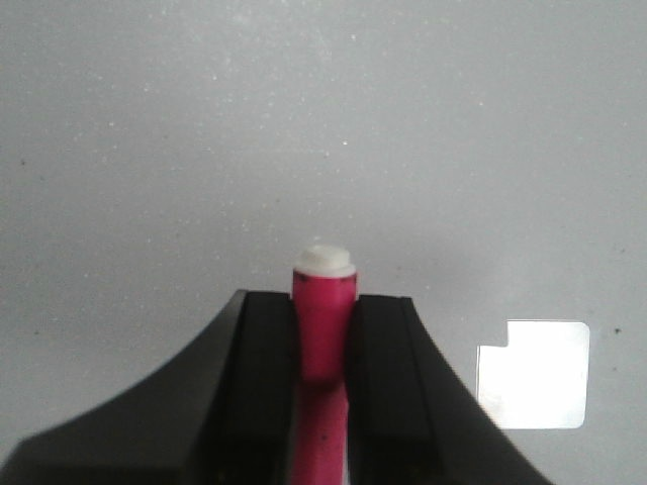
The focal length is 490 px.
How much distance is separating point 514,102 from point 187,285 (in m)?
0.101

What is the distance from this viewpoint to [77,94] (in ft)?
0.436

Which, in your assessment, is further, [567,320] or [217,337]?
[567,320]

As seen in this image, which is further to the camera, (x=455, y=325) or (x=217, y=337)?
(x=455, y=325)

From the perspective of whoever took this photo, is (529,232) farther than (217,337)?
Yes

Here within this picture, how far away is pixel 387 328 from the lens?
3.95 inches

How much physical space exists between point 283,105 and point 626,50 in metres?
0.091

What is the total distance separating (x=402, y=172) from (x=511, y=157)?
0.096ft

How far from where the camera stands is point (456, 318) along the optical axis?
0.137 metres

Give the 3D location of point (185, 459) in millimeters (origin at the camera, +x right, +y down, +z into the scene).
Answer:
(-17, 29, 60)

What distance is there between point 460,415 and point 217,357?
0.134ft

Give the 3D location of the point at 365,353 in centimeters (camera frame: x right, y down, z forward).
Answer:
(0.8, 2.4, 9.1)

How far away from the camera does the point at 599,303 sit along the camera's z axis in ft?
0.449

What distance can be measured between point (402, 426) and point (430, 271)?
0.068 m

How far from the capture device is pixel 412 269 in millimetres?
136

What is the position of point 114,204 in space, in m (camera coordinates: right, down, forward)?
(-0.057, -0.004, 0.135)

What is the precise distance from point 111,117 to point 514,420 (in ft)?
0.451

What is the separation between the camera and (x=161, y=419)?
68 millimetres

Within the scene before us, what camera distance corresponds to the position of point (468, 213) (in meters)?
0.135

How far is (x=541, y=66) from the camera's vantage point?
0.132m

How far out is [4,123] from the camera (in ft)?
0.438
